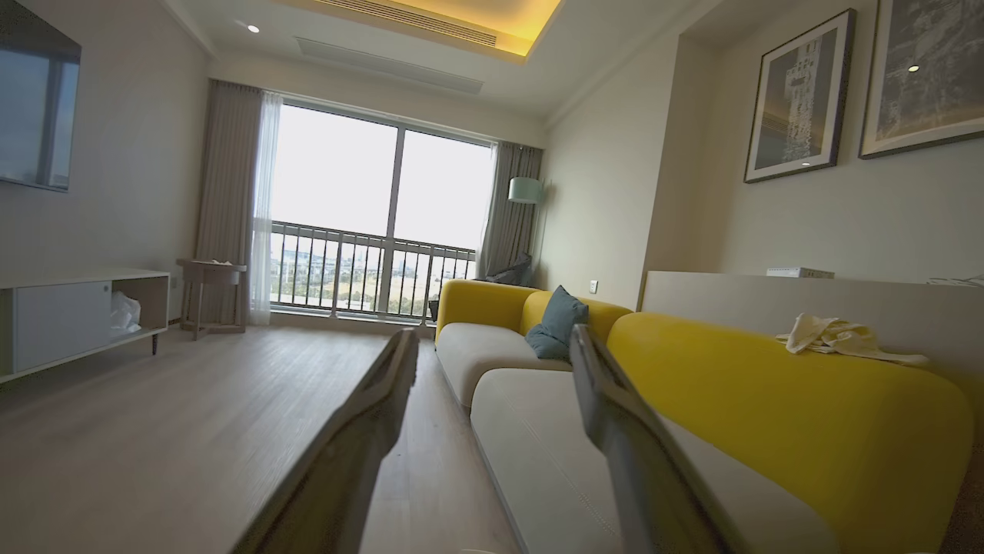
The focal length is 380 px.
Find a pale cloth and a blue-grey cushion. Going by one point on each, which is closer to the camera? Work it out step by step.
Pale cloth: at (838, 339), depth ≈ 81.7 cm
Blue-grey cushion: at (557, 335), depth ≈ 167.9 cm
Compare the depths: 81.7 < 167.9
Closer: pale cloth
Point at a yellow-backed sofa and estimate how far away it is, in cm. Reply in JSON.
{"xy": [769, 385], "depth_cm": 87.9}
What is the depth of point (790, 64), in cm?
140.9
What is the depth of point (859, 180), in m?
1.147
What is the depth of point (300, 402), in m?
1.714
